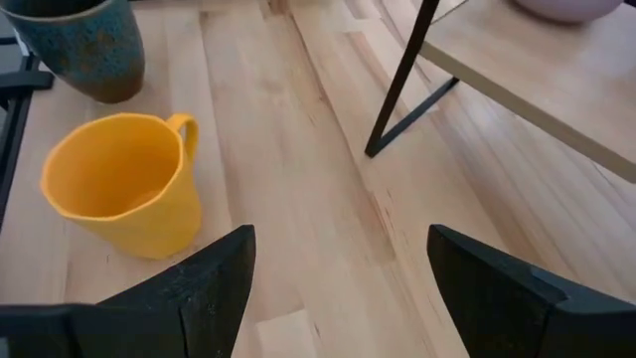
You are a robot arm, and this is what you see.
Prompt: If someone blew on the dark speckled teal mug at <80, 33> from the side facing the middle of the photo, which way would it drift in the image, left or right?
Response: Left

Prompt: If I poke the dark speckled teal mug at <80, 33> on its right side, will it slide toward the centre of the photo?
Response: No

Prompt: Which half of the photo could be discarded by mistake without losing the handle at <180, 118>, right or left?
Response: Right

